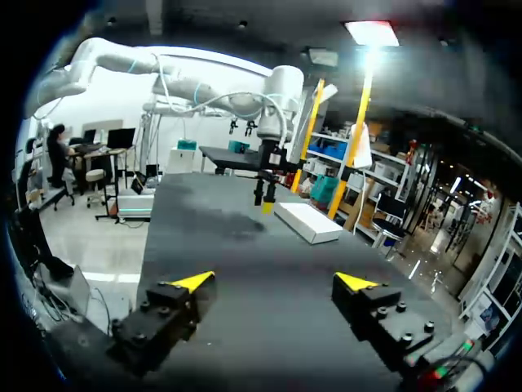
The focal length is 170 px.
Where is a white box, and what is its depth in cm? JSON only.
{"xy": [312, 224], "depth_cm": 51.8}
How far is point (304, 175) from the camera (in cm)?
390.8
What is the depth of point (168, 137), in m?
2.487
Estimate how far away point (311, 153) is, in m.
3.704
